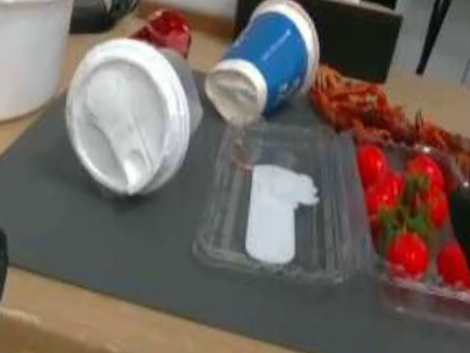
### If I'm looking through this camera, how far away is the blue paper cup?
53.8 cm.

### The blue paper cup less wide than 20 cm? Write 1 for yes and 0 for no.
1

